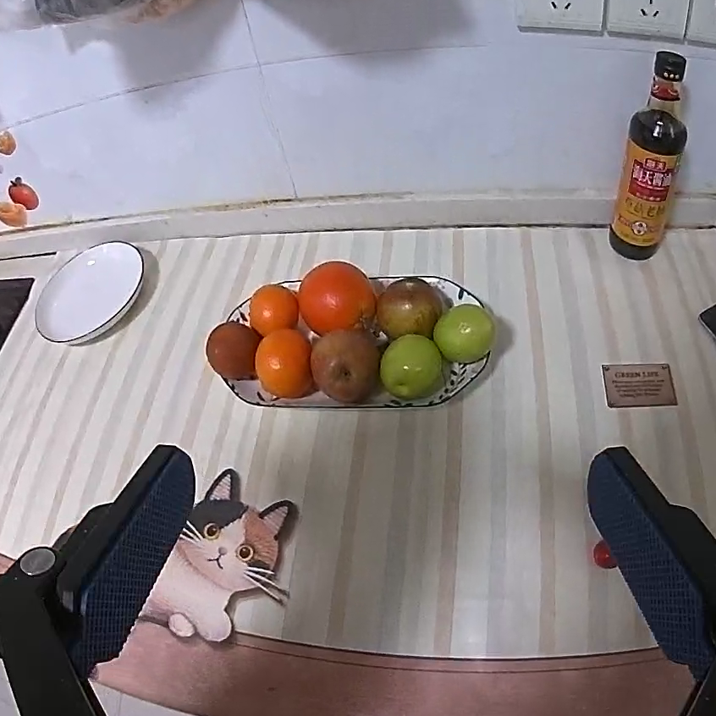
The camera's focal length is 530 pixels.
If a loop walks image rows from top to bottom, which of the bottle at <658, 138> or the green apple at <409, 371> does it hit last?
the green apple
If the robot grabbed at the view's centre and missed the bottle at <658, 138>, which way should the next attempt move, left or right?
right
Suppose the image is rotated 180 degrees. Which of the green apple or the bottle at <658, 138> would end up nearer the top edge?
the green apple
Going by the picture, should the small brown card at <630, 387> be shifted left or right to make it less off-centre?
left
